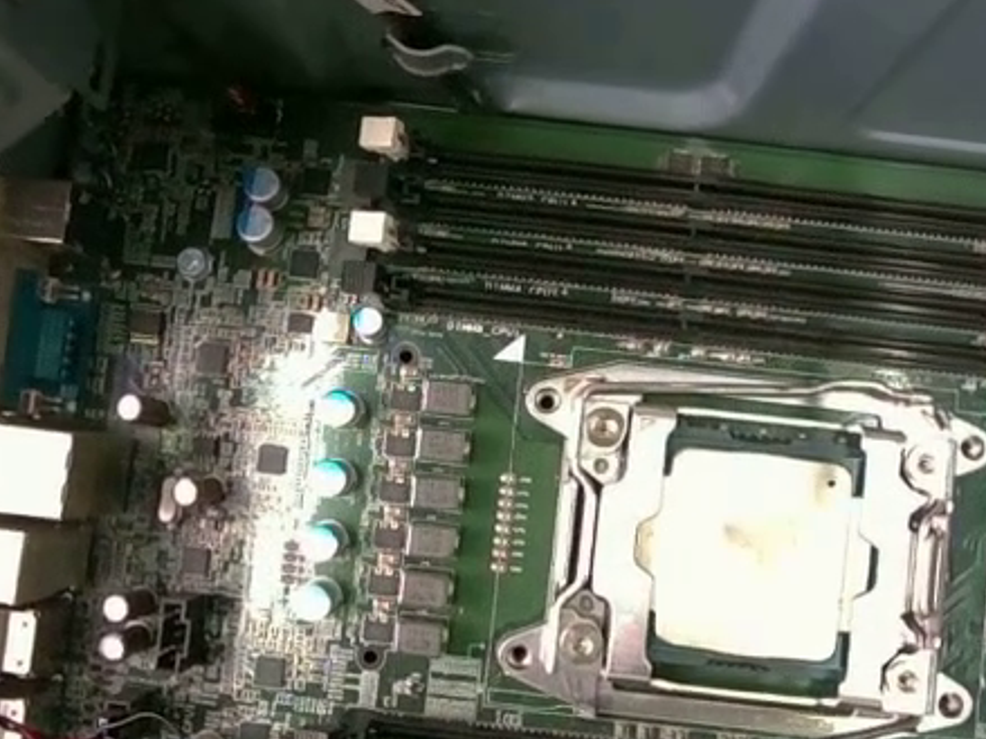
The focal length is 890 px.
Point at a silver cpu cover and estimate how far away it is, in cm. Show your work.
Location: (753, 537)
Endpoints: (556, 536), (945, 567)
Apparent span = √((945 - 556)² + (567 - 536)²) = 390 px
Physical span ≈ 8.3 cm
Depth = focal length × physical span / apparent span = 890 × 8.3 / 390 = 18.9 cm
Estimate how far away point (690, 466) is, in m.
0.189
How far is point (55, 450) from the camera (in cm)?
16.8
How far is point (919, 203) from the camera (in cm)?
19.5
